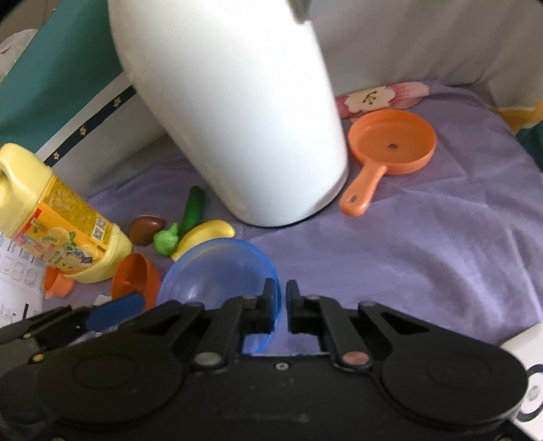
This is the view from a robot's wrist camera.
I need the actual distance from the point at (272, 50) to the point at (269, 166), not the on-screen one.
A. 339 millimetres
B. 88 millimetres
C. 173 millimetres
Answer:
B
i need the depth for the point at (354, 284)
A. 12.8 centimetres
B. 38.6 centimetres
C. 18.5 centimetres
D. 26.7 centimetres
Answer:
C
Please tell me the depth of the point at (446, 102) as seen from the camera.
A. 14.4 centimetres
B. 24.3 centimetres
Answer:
B
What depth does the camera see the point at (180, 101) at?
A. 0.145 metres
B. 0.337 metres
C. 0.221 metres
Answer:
A
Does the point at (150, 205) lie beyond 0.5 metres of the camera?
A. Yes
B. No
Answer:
B
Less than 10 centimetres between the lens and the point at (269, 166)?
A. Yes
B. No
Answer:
B
